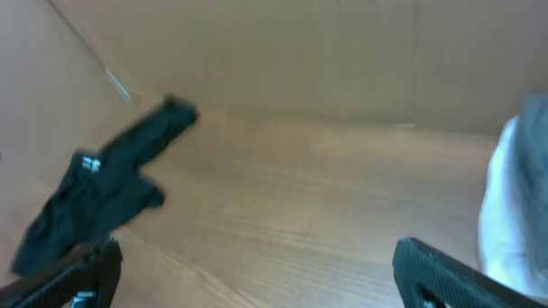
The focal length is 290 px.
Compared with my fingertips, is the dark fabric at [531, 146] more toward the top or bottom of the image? top
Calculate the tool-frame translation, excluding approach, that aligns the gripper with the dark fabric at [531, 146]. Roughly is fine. 0.33 metres right, then 0.08 metres down
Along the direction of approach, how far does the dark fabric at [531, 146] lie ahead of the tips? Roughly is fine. 0.25 metres
